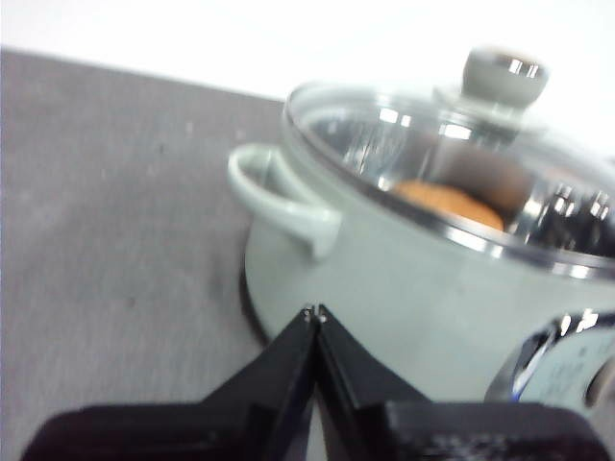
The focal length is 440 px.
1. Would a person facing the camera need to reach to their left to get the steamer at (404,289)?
yes
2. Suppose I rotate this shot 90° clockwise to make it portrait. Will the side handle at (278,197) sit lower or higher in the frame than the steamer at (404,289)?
higher
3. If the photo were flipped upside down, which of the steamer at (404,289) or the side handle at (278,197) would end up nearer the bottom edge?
the side handle
